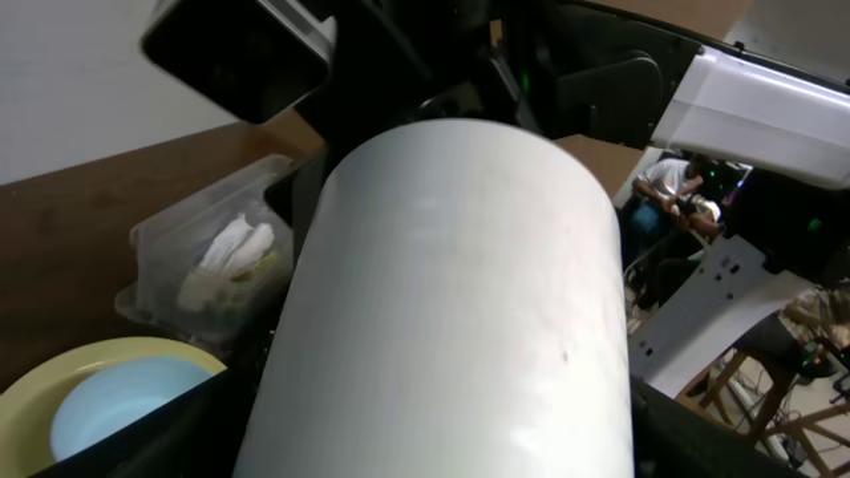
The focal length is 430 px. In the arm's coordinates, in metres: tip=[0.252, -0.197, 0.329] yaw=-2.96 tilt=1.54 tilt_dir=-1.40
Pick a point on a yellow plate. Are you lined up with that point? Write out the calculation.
Yellow plate: at (31, 400)
Going straight down, the gripper lands at: (424, 392)
Offset right in the picture: about -0.212 m
Offset up in the picture: about 0.178 m
Picture right, in the arm's axes = (cos(yaw), sin(yaw)) = (cos(-2.96), sin(-2.96)) = (-0.984, -0.181)
Picture up, in the arm's axes = (-sin(yaw), cos(yaw)) = (0.181, -0.984)
Move = offset right * picture right + offset up * picture up = -0.212 * (-0.984, -0.181) + 0.178 * (0.181, -0.984) = (0.241, -0.137) m
New position = tip + move = (0.252, -0.197) + (0.241, -0.137) = (0.493, -0.334) m
Distance to move = sqrt(0.241^2 + (-0.137)^2) = 0.277 m
Lined up (within 0.02 m)? 0.277 >= 0.02, so no
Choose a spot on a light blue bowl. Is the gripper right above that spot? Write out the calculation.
Light blue bowl: at (134, 387)
Going straight down, the gripper lands at: (424, 392)
Offset right in the picture: about -0.148 m
Offset up in the picture: about 0.205 m
Picture right, in the arm's axes = (cos(yaw), sin(yaw)) = (cos(-2.96), sin(-2.96)) = (-0.984, -0.181)
Picture up, in the arm's axes = (-sin(yaw), cos(yaw)) = (0.181, -0.984)
Move = offset right * picture right + offset up * picture up = -0.148 * (-0.984, -0.181) + 0.205 * (0.181, -0.984) = (0.183, -0.175) m
New position = tip + move = (0.252, -0.197) + (0.183, -0.175) = (0.435, -0.372) m
Distance to move = sqrt(0.183^2 + (-0.175)^2) = 0.253 m
Lined up (within 0.02 m)? 0.253 >= 0.02, so no
